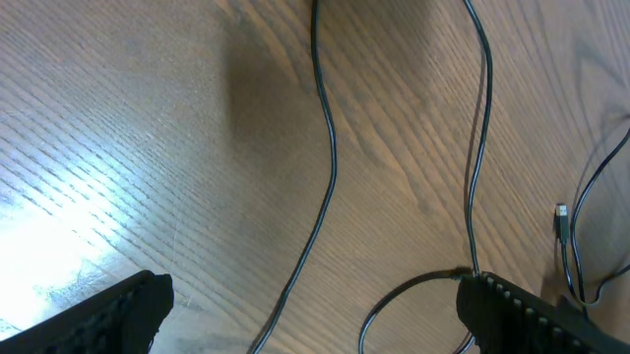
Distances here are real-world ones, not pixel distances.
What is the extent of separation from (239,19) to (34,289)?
0.228 m

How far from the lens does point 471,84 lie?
0.300 m

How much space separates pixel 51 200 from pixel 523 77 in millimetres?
414

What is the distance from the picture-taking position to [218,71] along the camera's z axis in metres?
0.222

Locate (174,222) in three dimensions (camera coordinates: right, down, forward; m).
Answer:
(-0.104, 0.033, 0.233)

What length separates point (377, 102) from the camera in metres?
0.270

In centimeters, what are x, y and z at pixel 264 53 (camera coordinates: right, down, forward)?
(-3.8, -9.0, 23.0)

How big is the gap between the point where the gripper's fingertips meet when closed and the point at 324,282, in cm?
20.3

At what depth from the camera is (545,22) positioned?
0.317 meters

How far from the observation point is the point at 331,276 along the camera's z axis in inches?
11.41

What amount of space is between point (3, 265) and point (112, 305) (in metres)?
0.200

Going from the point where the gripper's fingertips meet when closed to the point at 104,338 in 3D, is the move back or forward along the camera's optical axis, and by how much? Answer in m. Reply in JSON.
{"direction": "back", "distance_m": 0.023}

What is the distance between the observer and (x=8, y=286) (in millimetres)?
205

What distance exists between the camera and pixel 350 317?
1.008 ft

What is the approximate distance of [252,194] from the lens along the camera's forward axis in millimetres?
249

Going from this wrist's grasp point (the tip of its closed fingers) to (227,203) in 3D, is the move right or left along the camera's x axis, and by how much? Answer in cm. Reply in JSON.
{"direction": "left", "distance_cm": 6.7}

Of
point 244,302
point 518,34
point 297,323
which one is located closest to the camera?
point 244,302

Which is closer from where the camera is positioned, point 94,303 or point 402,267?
point 94,303

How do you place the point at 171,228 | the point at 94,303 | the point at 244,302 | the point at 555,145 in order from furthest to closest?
the point at 555,145 > the point at 244,302 > the point at 171,228 > the point at 94,303

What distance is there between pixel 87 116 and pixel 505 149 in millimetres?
368

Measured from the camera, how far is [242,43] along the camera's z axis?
0.734 feet

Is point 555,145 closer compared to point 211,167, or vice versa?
point 211,167

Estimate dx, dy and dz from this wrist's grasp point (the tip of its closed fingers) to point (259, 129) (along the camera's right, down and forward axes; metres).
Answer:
(-0.043, -0.070, 0.145)

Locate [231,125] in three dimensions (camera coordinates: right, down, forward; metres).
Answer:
(-0.062, -0.038, 0.232)

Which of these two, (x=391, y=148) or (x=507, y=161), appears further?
(x=507, y=161)

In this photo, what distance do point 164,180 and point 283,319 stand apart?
0.514 ft

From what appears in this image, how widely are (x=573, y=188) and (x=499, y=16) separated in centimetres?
23.5
